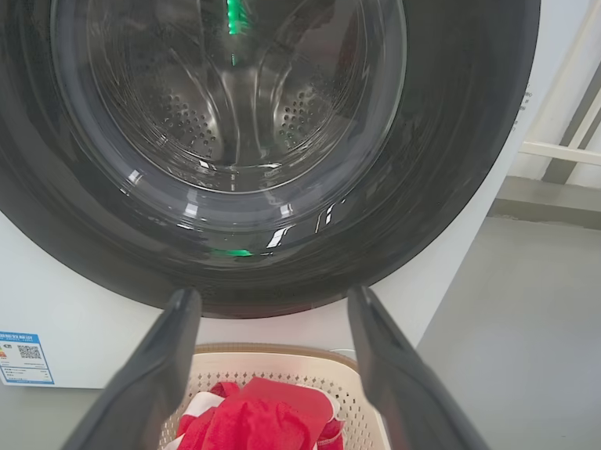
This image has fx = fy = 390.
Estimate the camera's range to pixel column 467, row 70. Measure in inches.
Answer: 13 inches.
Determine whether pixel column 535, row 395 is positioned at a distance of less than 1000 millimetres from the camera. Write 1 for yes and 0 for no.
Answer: 1
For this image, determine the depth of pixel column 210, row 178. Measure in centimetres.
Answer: 41 centimetres.
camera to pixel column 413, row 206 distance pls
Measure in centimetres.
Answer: 38 centimetres.
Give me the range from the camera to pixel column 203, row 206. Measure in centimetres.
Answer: 42 centimetres.
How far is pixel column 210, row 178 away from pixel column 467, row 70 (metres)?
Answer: 0.26 metres.
